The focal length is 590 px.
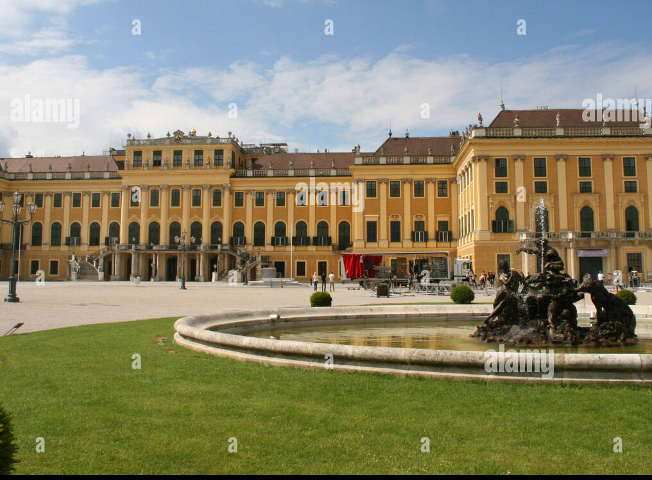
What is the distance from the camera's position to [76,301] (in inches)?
974

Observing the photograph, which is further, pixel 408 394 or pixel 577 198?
pixel 577 198

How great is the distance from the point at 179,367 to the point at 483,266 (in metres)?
41.7

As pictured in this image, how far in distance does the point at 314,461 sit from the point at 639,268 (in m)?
48.8

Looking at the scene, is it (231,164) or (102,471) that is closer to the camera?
(102,471)

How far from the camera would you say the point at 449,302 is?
80.4ft

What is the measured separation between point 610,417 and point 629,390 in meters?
1.30

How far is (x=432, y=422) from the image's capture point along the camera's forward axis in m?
5.78

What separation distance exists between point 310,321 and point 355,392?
873cm

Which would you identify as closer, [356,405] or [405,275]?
[356,405]

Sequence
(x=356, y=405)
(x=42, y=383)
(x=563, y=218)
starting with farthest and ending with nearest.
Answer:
1. (x=563, y=218)
2. (x=42, y=383)
3. (x=356, y=405)

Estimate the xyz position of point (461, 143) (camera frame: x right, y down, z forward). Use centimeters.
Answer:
(1277, -906, 5533)

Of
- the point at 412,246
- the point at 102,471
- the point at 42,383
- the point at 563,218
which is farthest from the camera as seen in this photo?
the point at 412,246

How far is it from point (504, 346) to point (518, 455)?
20.2 feet

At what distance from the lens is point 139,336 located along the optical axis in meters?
12.3

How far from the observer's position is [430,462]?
4.72 metres

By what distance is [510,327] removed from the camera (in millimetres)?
11579

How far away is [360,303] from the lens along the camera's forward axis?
81.1 feet

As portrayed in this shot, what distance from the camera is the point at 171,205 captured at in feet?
212

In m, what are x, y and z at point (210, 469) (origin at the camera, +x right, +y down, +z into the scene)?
(-0.90, 1.77, 4.63)

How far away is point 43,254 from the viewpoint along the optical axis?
6765 cm

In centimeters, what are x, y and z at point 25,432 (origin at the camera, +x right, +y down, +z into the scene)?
(-278, 178, 553)

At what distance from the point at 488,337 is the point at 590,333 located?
6.03ft
